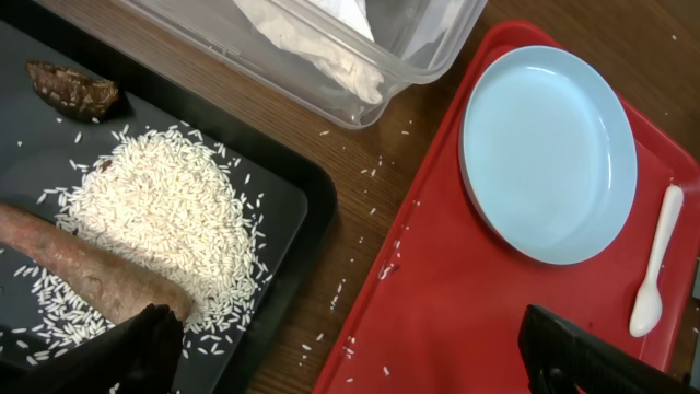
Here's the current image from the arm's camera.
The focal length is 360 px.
distance, fingertips to the plate near 548,154: 291mm
